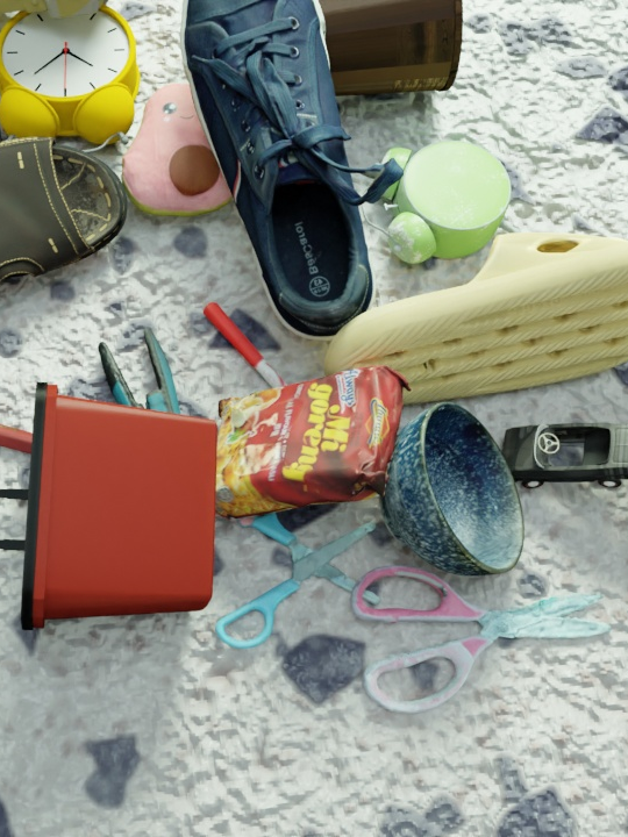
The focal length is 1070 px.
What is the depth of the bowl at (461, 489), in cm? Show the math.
Opposite edges: (453, 403), (453, 574)
Real span parallel to the image plane ≈ 11.1 cm
Span in pixels = 574 − 403 = 171 px
Distance from the camera = focal length × real span / span in pixels = 1070 × 11.1 / 171 = 69.5 cm
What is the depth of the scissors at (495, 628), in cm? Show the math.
Opposite edges: (367, 668), (606, 632)
Real span parallel to the image plane ≈ 15.6 cm
Span in pixels = √((606 − 367)² + (668 − 632)²) = 242 px
Distance from the camera = focal length × real span / span in pixels = 1070 × 15.6 / 242 = 69.0 cm
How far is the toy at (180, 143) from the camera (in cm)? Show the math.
Opposite edges: (160, 87), (209, 212)
Real span parallel to the image plane ≈ 10.2 cm
Span in pixels = √((209 − 160)² + (212 − 87)²) = 134 px
Distance from the camera = focal length × real span / span in pixels = 1070 × 10.2 / 134 = 81.4 cm
